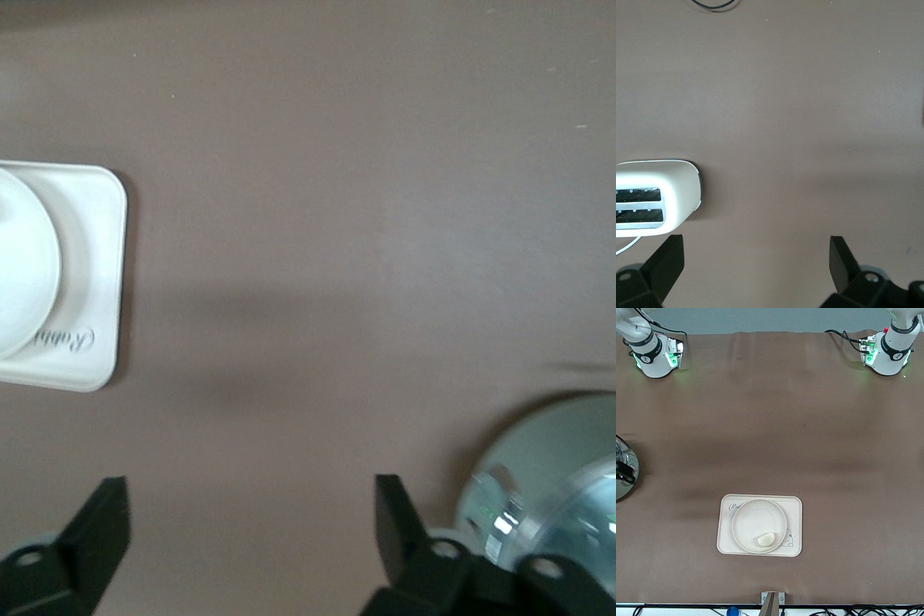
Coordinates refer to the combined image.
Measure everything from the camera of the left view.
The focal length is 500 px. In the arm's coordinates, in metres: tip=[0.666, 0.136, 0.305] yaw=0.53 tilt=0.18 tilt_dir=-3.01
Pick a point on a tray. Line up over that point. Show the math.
Tray: pixel (91, 269)
Where the gripper would land: (325, 358)
Error right in the image ≈ -0.229 m
Error up in the image ≈ 0.088 m
Image right, in the arm's axes = (cos(yaw), sin(yaw)) = (cos(0.53), sin(0.53)) = (0.863, 0.506)
Image up, in the arm's axes = (-sin(yaw), cos(yaw)) = (-0.506, 0.863)
Move = error right * image right + error up * image up = -0.229 * (0.863, 0.506) + 0.088 * (-0.506, 0.863) = (-0.242, -0.040) m
Goal = tip + move = (0.666, 0.136) + (-0.242, -0.040) = (0.424, 0.096) m
Length of the move = sqrt((-0.242)^2 + (-0.040)^2) = 0.245 m
Lined up before moving (within 0.02 m)? 0.245 >= 0.02, so no
